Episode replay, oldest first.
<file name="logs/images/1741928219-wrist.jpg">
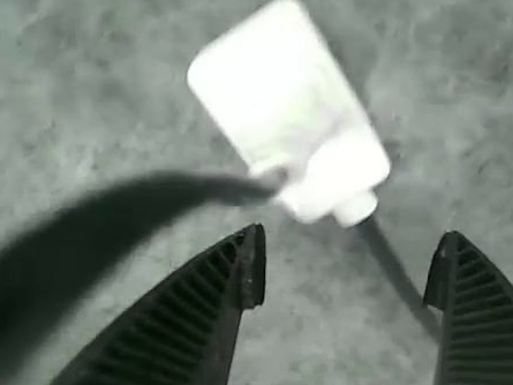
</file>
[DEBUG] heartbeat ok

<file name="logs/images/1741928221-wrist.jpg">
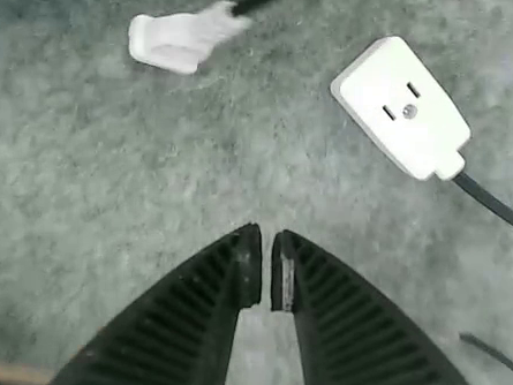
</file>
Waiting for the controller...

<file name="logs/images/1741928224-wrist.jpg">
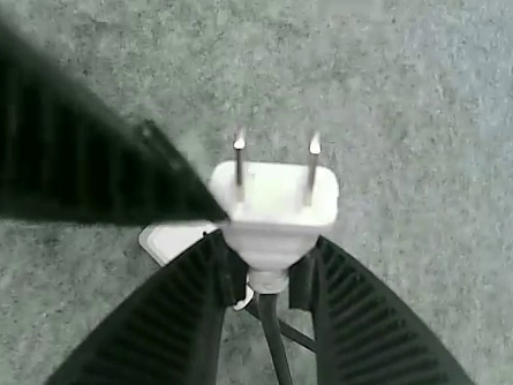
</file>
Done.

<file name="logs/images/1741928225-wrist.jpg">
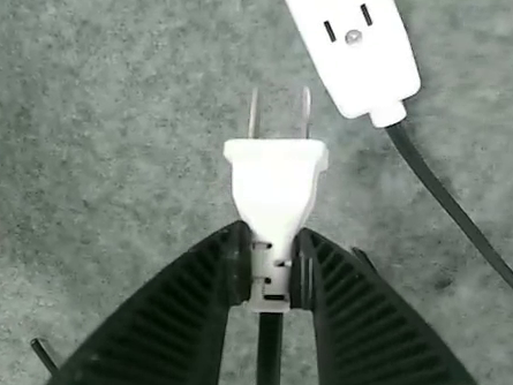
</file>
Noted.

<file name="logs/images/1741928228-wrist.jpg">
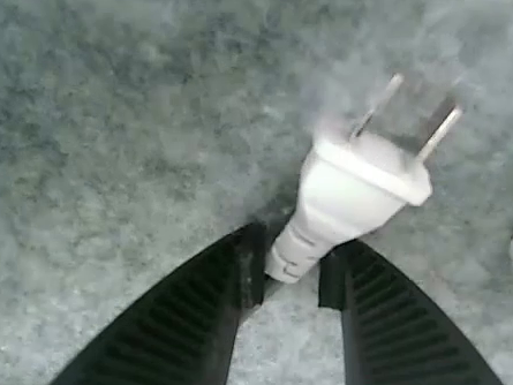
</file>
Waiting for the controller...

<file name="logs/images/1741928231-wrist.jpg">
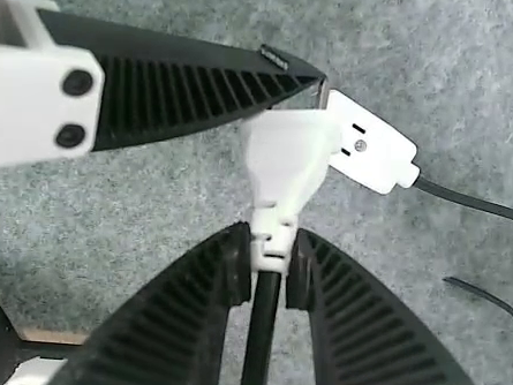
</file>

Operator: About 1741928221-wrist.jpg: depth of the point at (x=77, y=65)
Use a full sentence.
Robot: The point at (x=77, y=65) has a depth from the camera of 18.7 centimetres.
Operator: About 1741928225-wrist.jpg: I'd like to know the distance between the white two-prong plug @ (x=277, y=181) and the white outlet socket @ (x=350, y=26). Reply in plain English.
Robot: Straight-line distance, the white two-prong plug @ (x=277, y=181) to the white outlet socket @ (x=350, y=26): 6.3 centimetres.
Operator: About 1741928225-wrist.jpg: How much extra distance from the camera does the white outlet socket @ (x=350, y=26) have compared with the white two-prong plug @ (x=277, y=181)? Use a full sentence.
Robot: Depth-wise, the white outlet socket @ (x=350, y=26) exceeds the white two-prong plug @ (x=277, y=181) by 3.4 centimetres.
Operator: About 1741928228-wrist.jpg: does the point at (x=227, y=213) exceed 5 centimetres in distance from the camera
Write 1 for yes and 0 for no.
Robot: 1
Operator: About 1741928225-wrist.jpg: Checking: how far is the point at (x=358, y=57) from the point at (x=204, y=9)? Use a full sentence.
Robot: From the point at (x=358, y=57) to the point at (x=204, y=9) it is 5.8 centimetres.
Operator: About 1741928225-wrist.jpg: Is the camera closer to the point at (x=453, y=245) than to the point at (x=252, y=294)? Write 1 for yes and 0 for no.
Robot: 0
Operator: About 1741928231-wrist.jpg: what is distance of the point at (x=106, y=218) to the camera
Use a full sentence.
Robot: The point at (x=106, y=218) appears at a camera distance of 26.0 centimetres.
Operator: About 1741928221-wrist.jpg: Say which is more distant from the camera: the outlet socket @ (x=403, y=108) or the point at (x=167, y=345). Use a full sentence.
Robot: Between the outlet socket @ (x=403, y=108) and the point at (x=167, y=345), the one lying at greater depth is the outlet socket @ (x=403, y=108).
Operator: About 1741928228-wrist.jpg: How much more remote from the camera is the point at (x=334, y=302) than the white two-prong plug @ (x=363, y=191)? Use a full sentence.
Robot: The point at (x=334, y=302) sits deeper in the scene than the white two-prong plug @ (x=363, y=191), by 2.3 centimetres.
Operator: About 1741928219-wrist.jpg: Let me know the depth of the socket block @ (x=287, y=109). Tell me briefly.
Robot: The depth of the socket block @ (x=287, y=109) is 13.3 centimetres.
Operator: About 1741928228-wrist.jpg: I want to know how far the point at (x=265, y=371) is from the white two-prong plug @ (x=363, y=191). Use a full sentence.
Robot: A straight line from the point at (x=265, y=371) to the white two-prong plug @ (x=363, y=191) would be 8.1 centimetres long.
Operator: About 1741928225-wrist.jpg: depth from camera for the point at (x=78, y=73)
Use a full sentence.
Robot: The camera sees the point at (x=78, y=73) at a depth of 20.0 centimetres.
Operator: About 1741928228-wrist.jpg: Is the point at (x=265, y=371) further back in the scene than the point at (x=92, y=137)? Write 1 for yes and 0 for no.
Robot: 1
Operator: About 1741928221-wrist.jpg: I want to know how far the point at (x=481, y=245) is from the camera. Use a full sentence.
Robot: Looking through the camera, the point at (x=481, y=245) is about 22.3 centimetres away.
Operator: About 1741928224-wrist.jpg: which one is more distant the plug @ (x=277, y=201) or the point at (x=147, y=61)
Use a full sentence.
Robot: Between the plug @ (x=277, y=201) and the point at (x=147, y=61), the one lying at greater depth is the point at (x=147, y=61).
